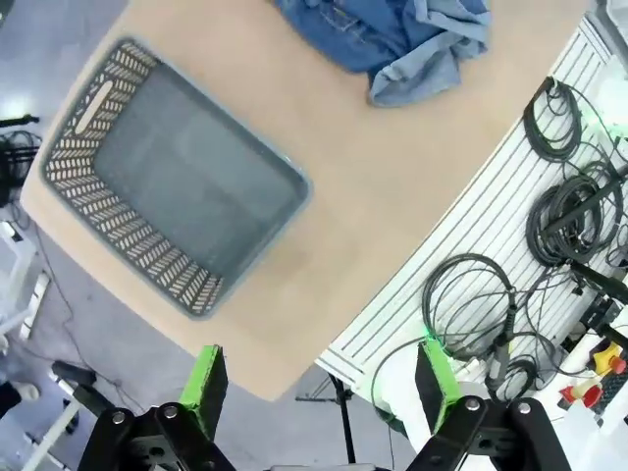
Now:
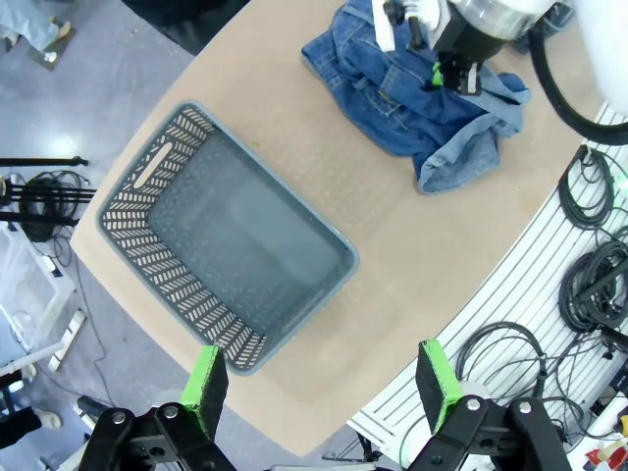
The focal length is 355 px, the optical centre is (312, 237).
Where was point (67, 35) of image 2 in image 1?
out of view
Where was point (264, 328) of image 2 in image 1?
[220, 269]
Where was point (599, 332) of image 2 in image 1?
[568, 266]
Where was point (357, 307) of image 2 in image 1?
[316, 241]
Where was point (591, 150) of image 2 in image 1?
[557, 83]
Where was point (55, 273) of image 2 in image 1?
[15, 237]
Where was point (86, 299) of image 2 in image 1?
[49, 260]
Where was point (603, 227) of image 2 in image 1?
[571, 160]
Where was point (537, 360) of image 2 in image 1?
[506, 294]
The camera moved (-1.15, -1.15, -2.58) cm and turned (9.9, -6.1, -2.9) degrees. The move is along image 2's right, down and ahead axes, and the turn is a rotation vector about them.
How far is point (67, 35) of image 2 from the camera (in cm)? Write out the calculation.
In image 1: out of view, so can't triangulate
Depth by eye ~ 143.1 cm
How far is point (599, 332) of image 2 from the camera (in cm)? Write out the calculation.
In image 1: (568, 266)
Lens distortion: too large to triangulate
Depth by eye ~ 62.5 cm
